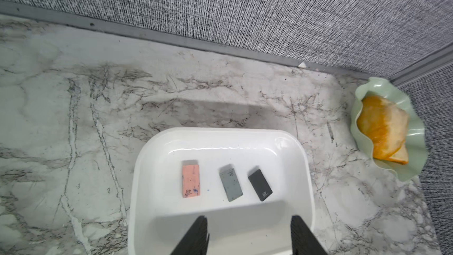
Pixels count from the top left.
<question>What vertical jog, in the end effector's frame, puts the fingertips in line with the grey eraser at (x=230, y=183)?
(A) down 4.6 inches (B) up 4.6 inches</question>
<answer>(A)</answer>
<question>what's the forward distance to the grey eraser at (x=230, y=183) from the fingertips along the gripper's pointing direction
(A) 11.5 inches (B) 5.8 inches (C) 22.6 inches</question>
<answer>(B)</answer>
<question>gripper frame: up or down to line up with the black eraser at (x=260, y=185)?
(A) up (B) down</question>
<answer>(B)</answer>
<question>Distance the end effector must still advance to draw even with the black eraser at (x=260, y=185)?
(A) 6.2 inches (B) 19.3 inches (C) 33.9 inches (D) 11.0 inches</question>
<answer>(A)</answer>
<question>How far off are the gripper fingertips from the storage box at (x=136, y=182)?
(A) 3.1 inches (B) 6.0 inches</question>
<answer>(B)</answer>
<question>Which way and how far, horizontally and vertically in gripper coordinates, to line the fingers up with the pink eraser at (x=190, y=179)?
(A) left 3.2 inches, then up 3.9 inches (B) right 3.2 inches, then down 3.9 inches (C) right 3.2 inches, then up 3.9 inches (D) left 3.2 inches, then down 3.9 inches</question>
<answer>(D)</answer>
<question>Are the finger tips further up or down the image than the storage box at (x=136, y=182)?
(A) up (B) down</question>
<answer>(B)</answer>
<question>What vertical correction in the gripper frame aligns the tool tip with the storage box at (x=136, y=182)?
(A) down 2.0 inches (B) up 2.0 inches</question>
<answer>(A)</answer>
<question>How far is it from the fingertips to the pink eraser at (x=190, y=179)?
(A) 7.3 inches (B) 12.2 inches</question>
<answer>(A)</answer>
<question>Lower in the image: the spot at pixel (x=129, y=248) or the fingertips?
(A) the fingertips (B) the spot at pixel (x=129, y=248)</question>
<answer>(B)</answer>
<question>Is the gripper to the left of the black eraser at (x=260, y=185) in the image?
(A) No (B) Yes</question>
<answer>(B)</answer>
